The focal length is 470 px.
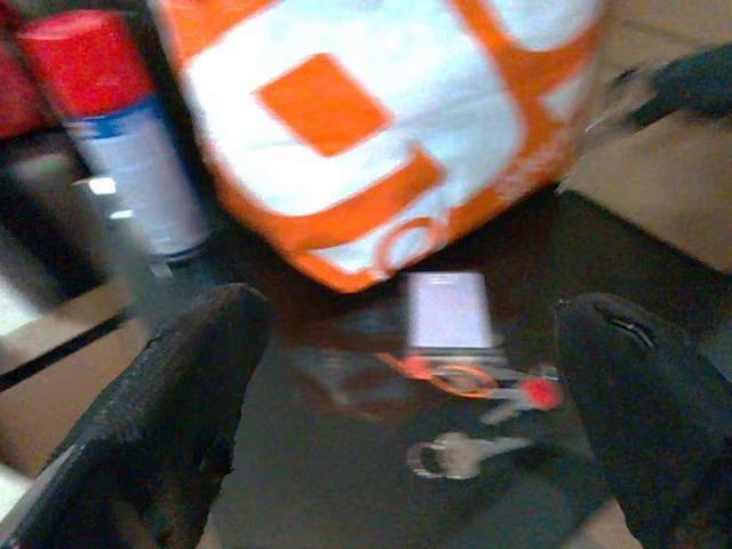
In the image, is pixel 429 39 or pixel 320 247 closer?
pixel 429 39

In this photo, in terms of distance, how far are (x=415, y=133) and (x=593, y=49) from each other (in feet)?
0.53

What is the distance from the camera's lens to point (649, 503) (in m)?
0.07

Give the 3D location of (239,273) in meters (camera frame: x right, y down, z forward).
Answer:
(-0.117, -0.002, 0.415)

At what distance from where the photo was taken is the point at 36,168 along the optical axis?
77.8 cm

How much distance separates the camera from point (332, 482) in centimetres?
29.3

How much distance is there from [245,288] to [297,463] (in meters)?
0.24

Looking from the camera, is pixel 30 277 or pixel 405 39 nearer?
pixel 405 39

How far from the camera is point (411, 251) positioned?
0.38 metres

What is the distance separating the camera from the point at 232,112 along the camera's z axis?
273 mm

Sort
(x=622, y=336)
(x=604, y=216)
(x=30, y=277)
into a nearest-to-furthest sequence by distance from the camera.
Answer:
(x=622, y=336), (x=604, y=216), (x=30, y=277)

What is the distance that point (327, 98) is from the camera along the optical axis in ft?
0.88

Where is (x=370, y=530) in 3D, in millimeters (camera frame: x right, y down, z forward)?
(0, 151, 274)

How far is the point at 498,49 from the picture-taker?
29.4cm

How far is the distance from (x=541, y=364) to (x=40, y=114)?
0.91 metres

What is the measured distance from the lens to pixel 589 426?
0.279 ft

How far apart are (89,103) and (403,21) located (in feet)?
0.70

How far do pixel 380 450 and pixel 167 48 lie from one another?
28.4cm

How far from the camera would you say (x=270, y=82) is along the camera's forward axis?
258 mm

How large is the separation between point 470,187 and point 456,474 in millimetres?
210

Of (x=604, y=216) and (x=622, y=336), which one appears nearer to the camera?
(x=622, y=336)

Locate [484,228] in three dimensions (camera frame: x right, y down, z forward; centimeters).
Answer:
(10.6, -4.5, 43.1)

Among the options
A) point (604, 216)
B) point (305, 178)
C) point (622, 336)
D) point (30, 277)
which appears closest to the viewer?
point (622, 336)
